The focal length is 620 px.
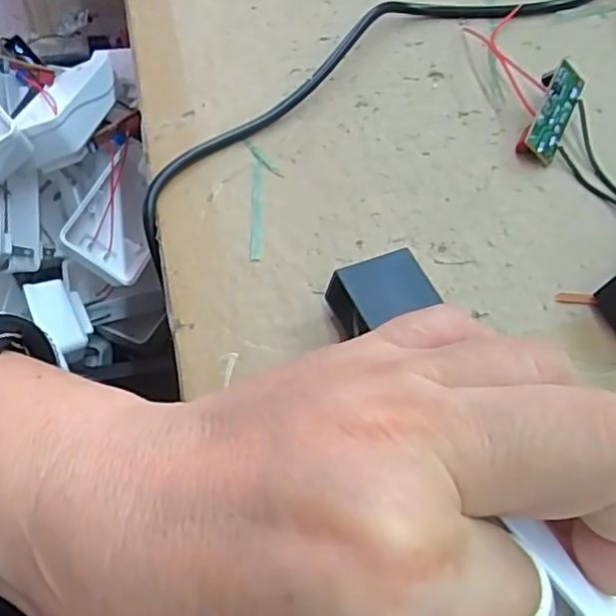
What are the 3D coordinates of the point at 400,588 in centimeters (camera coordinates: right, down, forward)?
(1.4, 4.3, 9.6)

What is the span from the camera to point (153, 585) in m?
0.109

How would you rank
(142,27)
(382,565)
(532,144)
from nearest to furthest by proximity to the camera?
(382,565) < (532,144) < (142,27)

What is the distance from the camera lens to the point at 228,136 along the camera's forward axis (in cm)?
25.1

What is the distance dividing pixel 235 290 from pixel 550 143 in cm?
14.3

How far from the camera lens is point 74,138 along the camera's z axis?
0.386 metres

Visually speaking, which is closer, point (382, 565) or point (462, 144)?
point (382, 565)

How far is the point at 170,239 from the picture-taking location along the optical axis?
22.8 cm

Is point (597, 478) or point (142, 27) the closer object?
point (597, 478)

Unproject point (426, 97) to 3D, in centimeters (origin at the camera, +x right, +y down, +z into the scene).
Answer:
(5.2, -9.3, 27.3)

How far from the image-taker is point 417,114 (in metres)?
0.266

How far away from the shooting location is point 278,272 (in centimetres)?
22.2

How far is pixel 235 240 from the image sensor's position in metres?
0.228

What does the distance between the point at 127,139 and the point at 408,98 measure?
224mm

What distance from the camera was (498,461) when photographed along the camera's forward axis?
10.6cm

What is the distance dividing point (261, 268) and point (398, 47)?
0.451 ft

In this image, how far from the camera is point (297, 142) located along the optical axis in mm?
253

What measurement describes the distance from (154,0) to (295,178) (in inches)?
5.16

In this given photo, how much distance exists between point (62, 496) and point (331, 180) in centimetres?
15.9

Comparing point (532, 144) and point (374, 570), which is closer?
point (374, 570)

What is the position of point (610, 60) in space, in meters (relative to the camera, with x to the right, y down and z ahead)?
(0.142, -0.116, 0.289)

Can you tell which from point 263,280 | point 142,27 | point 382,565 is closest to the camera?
point 382,565

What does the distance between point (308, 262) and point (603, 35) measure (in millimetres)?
198
